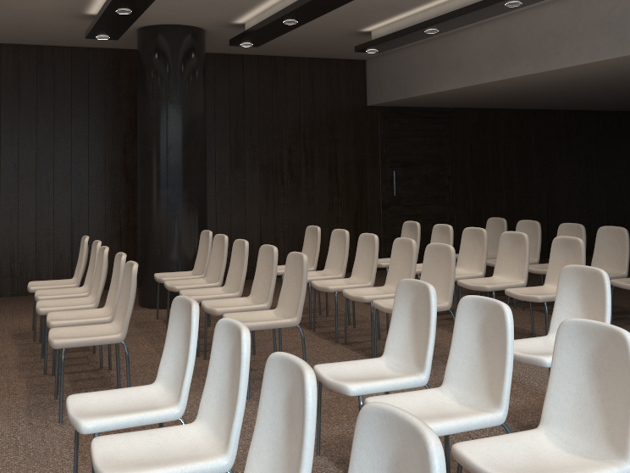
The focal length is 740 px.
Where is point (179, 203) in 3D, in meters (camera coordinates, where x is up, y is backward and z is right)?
(0.37, -8.20, -1.50)

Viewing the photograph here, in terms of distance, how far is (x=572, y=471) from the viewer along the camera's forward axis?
103 inches

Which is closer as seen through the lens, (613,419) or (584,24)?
(613,419)

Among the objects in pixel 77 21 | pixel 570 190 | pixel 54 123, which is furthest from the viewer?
pixel 570 190

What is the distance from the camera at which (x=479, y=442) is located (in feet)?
9.41

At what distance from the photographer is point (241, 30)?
8.44 meters

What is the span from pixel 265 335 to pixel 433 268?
1787 mm

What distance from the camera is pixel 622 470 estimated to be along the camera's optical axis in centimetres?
263

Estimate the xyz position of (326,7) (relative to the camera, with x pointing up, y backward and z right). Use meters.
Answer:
(2.01, -6.35, 0.11)

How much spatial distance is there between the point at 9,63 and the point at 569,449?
8.25m

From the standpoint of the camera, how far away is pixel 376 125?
1114cm

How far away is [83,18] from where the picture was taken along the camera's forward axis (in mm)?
7570

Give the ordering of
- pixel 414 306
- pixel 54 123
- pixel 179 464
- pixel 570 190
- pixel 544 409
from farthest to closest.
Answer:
pixel 570 190, pixel 54 123, pixel 414 306, pixel 544 409, pixel 179 464

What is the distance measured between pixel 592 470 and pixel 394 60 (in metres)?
8.28

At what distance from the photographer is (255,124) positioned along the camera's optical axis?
10339mm

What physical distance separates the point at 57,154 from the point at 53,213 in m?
0.74

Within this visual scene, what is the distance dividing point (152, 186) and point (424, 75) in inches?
151

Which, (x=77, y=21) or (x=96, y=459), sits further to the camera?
(x=77, y=21)

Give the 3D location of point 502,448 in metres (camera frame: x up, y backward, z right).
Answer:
(-0.75, -2.83, 0.67)

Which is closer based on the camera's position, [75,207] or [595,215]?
[75,207]

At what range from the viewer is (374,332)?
19.6 feet

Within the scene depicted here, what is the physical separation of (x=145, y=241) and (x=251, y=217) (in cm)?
238

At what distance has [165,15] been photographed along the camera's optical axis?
755 cm
